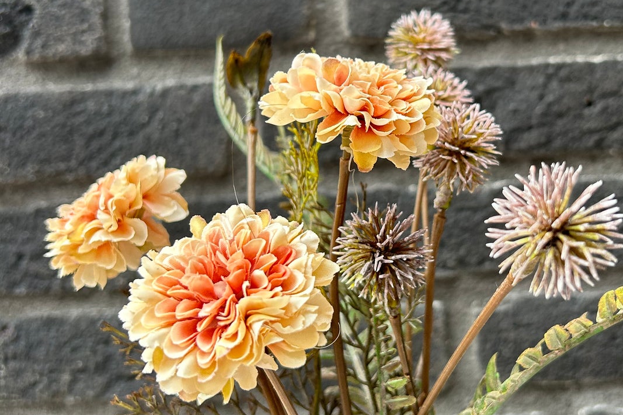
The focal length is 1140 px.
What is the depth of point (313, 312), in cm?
39.9
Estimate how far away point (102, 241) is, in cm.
46.8
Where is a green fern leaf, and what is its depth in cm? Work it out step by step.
Location: (236, 121)
Opposite edges: (217, 39), (274, 182)
Apparent size = √((274 - 217)² + (182 - 39)²) = 154 px
Real size ≈ 7.0 cm
Depth = focal length × real size / apparent size = 1140 × 7.0 / 154 = 51.8 cm
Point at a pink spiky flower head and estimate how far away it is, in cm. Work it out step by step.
Location: (554, 230)
Opposite edges: (495, 199), (614, 263)
Apparent size = √((614 - 495)² + (263 - 199)²) = 135 px
Real size ≈ 4.8 cm
Depth = focal length × real size / apparent size = 1140 × 4.8 / 135 = 40.5 cm
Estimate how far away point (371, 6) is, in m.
0.588
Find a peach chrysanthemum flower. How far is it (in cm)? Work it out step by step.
Location: (229, 303)
Opposite edges: (141, 356), (321, 253)
Apparent size = √((321 - 141)² + (356 - 253)²) = 207 px
Real size ≈ 7.2 cm
Depth = focal length × real size / apparent size = 1140 × 7.2 / 207 = 39.7 cm
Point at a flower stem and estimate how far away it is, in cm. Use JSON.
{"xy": [338, 344], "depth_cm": 45.0}
